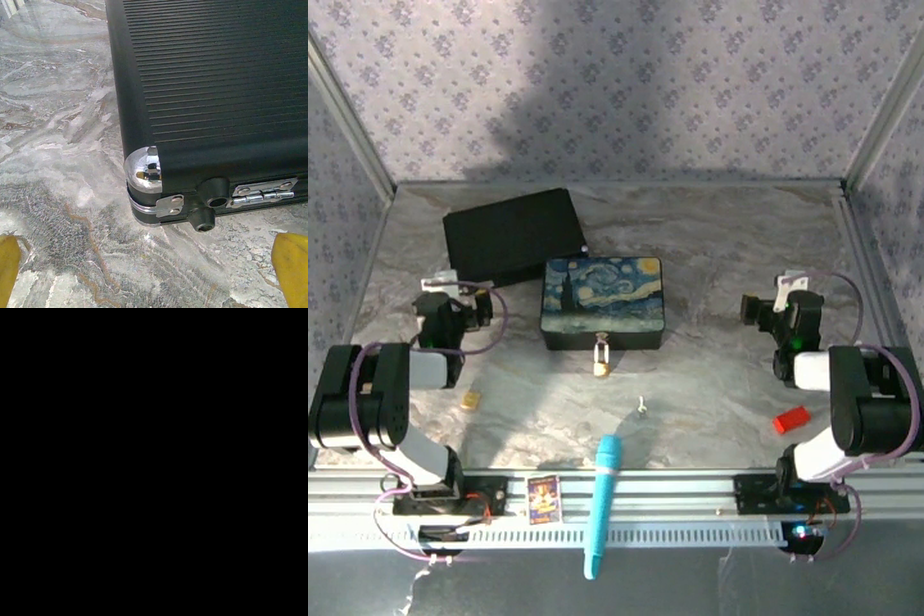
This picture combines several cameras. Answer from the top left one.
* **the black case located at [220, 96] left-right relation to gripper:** Right
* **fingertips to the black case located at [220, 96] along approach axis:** 0.061 m
